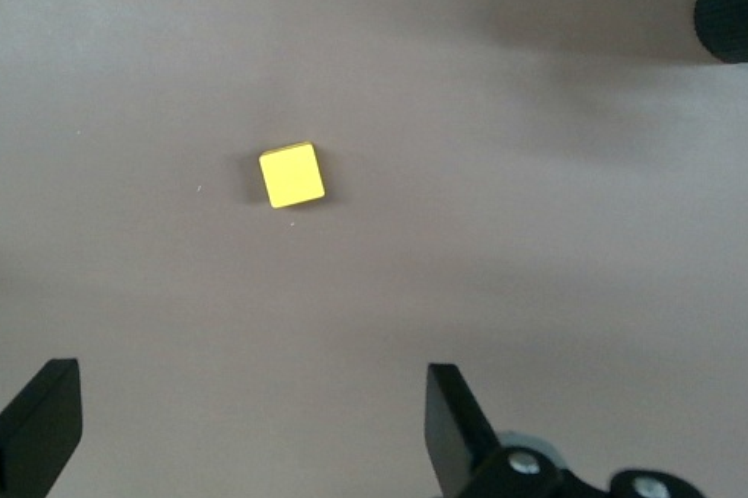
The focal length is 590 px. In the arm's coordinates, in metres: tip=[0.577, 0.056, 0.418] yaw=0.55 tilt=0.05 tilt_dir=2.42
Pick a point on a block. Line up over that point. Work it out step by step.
Block: at (294, 177)
Going straight down, the gripper lands at: (288, 202)
Error right in the picture ~ 0.006 m
Error up in the picture ~ 0.022 m
Picture right, in the arm's axes = (cos(yaw), sin(yaw)) = (cos(0.55), sin(0.55)) = (0.853, 0.523)
Picture up, in the arm's axes = (-sin(yaw), cos(yaw)) = (-0.523, 0.853)
Move = error right * picture right + error up * picture up = 0.006 * (0.853, 0.523) + 0.022 * (-0.523, 0.853) = (-0.006, 0.022) m
Target = tip + move = (0.577, 0.056) + (-0.006, 0.022) = (0.571, 0.078) m
Length of the move = sqrt((-0.006)**2 + 0.022**2) = 0.023 m
Lined up to begin with (within 0.02 m)? 0.023 >= 0.02, so no
